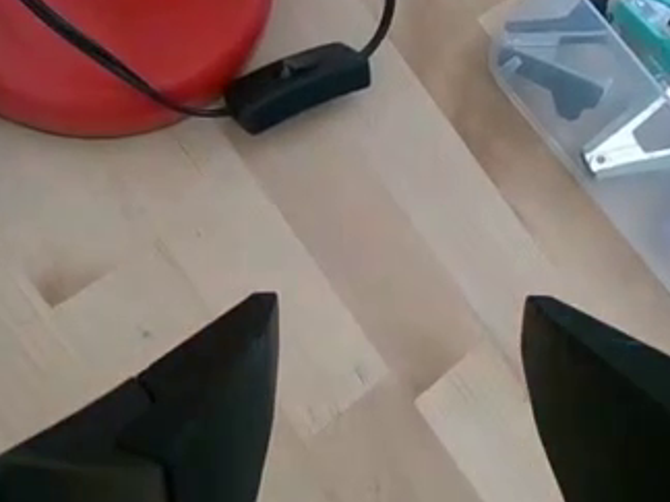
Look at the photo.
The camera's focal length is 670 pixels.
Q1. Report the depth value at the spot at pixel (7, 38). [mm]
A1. Measured from the camera, the spot at pixel (7, 38) is 241 mm away.

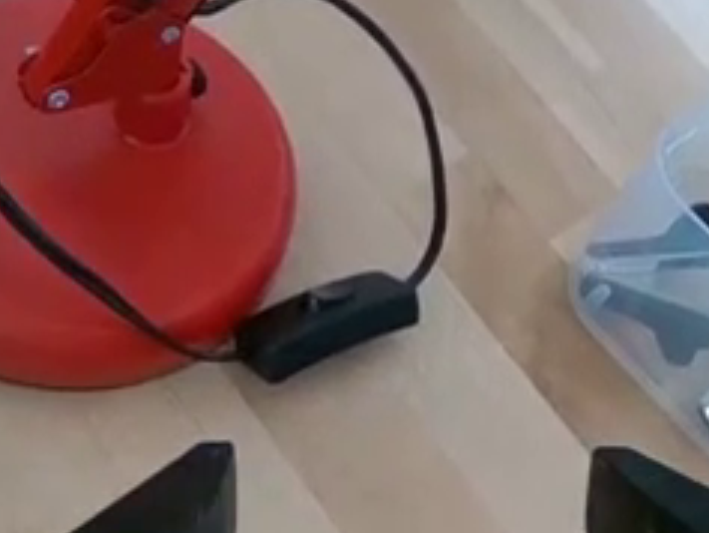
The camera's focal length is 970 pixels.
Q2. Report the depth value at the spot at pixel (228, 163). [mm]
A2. Measured from the camera, the spot at pixel (228, 163) is 331 mm away.

